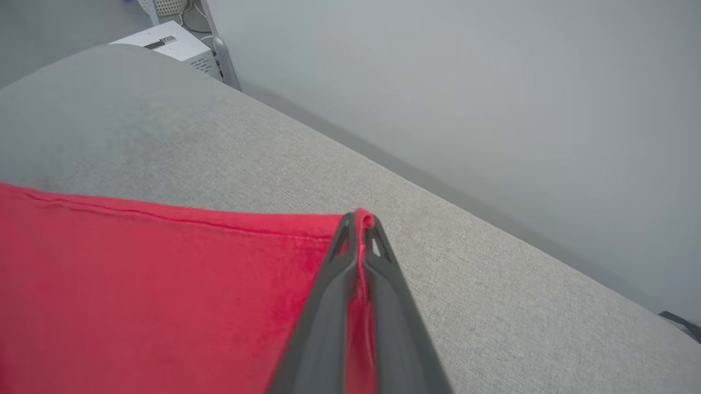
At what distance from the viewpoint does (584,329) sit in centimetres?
25.6

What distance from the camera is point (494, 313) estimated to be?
0.26 metres

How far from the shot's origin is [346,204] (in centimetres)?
30.8

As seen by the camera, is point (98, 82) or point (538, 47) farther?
point (98, 82)

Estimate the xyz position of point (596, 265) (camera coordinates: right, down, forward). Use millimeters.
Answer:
(399, 113, 418)

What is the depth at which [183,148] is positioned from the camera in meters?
0.33

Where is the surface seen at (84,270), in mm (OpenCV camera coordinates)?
(-192, 54, 189)

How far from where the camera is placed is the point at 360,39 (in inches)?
16.84

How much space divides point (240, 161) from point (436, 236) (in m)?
0.25

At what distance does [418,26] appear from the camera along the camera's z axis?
357 millimetres

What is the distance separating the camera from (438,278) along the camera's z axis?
0.885 feet

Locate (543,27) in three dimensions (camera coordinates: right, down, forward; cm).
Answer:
(20.6, -17.8, 27.5)

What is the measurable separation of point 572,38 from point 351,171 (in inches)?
10.76

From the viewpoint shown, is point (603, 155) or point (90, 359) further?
point (603, 155)

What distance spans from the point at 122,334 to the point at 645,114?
0.50 metres

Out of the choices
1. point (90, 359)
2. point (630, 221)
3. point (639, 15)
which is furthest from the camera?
point (630, 221)

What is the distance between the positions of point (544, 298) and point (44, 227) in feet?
1.50

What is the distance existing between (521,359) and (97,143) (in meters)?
0.53

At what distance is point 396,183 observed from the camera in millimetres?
343

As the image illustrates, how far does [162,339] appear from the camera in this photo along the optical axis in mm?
170

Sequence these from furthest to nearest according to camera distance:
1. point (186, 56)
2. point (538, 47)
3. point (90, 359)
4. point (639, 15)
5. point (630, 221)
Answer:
point (186, 56)
point (630, 221)
point (538, 47)
point (639, 15)
point (90, 359)

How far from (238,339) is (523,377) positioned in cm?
23.8

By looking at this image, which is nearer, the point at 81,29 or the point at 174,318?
the point at 174,318
